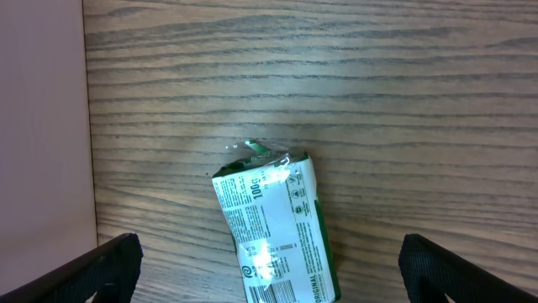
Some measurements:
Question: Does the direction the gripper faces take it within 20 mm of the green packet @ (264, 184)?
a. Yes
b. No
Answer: a

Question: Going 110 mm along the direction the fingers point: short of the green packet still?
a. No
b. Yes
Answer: a

